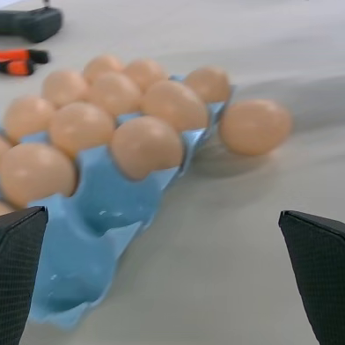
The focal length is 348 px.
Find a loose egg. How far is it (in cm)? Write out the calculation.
Position in the image: (254, 126)
Edge pixels: (219, 127), (291, 127)
Apparent size = 291 - 219 = 72 px
Real size ~ 4.9 cm
Depth = focal length * real size / apparent size = 348 * 4.9 / 72 = 23.7 cm
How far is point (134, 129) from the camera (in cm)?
20.3
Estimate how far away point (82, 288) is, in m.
0.170
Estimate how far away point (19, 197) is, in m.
0.192
